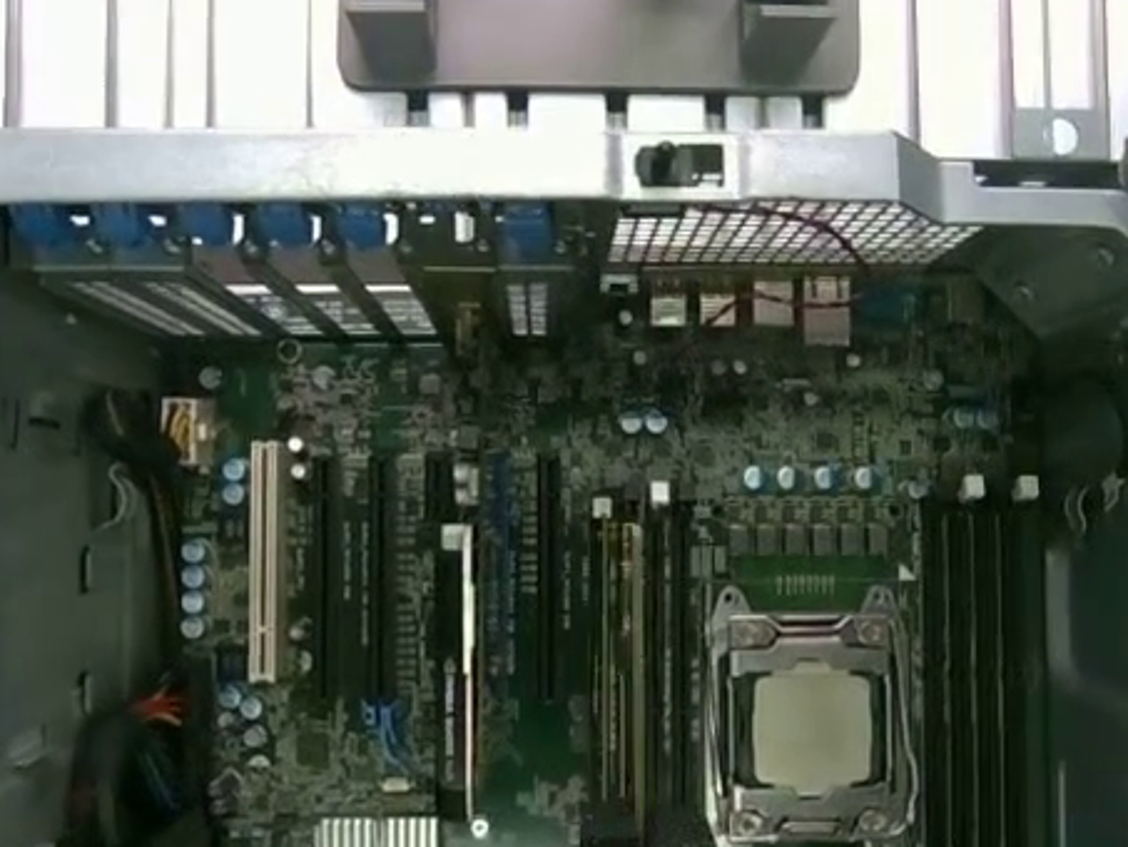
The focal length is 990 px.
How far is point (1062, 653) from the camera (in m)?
0.365
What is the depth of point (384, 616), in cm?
36.1
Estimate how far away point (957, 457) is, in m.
0.371
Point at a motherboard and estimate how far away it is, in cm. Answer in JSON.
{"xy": [688, 554], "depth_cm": 36.6}
